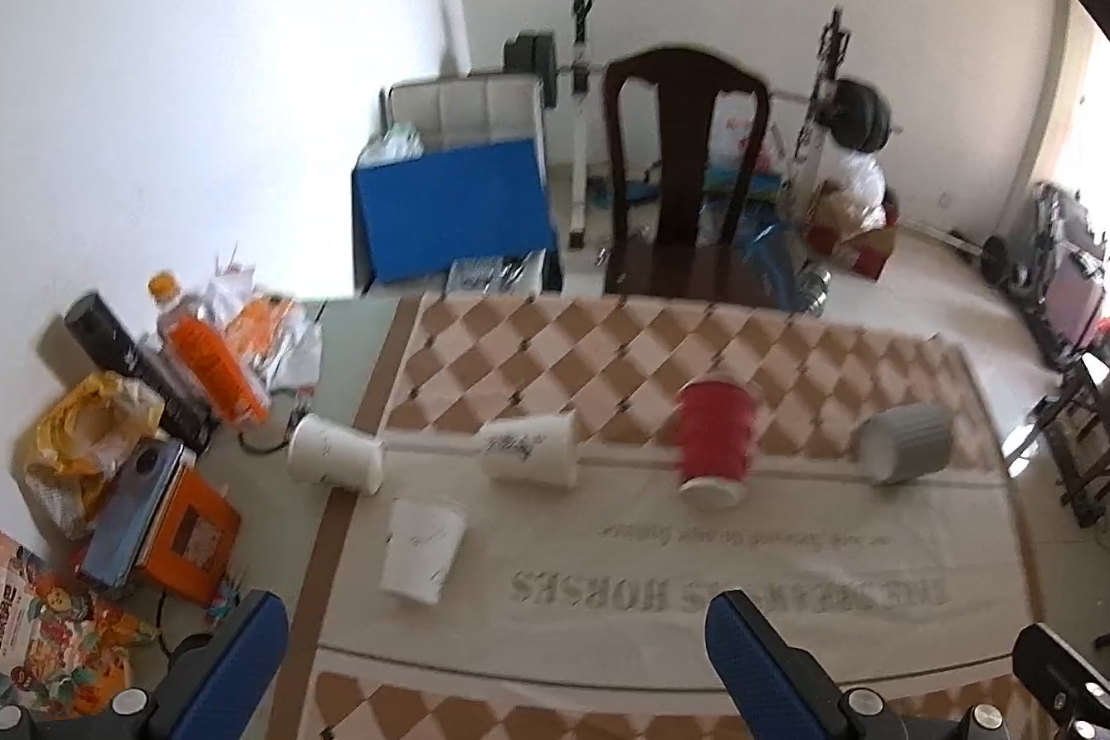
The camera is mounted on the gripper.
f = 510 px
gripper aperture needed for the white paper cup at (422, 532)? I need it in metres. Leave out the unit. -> 0.060
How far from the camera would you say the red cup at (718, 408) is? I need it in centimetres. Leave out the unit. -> 45.2
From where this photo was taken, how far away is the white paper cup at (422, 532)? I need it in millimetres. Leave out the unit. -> 431
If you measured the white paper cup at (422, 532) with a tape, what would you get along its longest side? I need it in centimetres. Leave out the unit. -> 8.6
